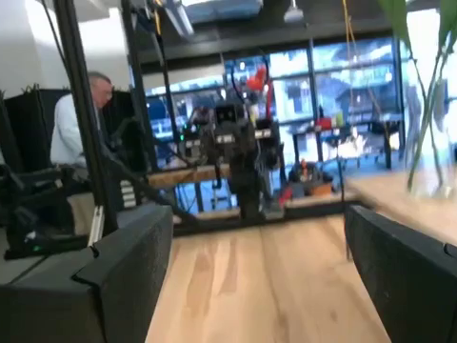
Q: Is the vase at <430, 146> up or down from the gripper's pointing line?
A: down
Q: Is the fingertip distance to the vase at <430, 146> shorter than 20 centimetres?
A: no
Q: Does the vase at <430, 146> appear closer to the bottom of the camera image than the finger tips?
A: no
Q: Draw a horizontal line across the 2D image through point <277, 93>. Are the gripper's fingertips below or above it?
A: below
